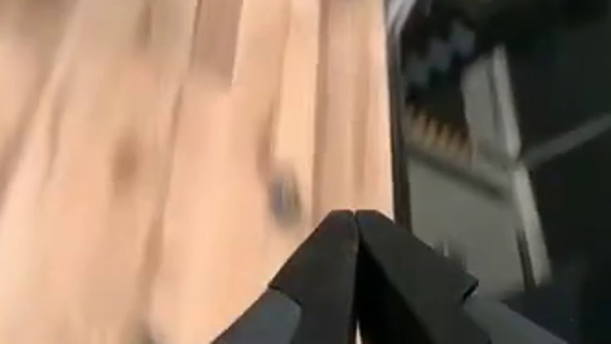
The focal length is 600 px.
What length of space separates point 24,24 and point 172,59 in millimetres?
106

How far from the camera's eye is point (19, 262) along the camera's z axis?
331 millimetres

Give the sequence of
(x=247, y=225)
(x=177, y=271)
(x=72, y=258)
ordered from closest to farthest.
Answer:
(x=72, y=258) → (x=177, y=271) → (x=247, y=225)

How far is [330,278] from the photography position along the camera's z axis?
0.252ft

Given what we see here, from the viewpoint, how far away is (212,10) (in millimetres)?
495

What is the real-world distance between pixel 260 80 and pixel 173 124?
0.328ft

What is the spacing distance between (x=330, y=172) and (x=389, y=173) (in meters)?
0.07

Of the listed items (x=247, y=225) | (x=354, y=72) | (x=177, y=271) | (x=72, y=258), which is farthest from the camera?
(x=354, y=72)

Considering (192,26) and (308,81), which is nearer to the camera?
(192,26)

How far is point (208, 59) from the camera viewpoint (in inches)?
18.58

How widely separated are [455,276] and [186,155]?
36.4cm

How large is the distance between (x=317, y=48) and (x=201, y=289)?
27.0 centimetres

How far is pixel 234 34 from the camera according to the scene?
50.1 cm

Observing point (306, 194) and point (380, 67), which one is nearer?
point (306, 194)

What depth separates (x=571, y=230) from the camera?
6.824 feet

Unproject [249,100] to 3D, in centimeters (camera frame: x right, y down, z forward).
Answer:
(-4.6, -5.9, 48.3)

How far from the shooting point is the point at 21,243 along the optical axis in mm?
335

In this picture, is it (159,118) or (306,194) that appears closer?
(159,118)

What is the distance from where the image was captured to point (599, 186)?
203.9 cm

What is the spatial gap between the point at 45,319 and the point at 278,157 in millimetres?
214

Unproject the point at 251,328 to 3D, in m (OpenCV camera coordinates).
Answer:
(-0.006, 0.016, 0.064)

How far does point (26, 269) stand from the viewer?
0.33 metres

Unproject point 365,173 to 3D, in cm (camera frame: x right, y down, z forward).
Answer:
(5.4, 0.1, 53.8)
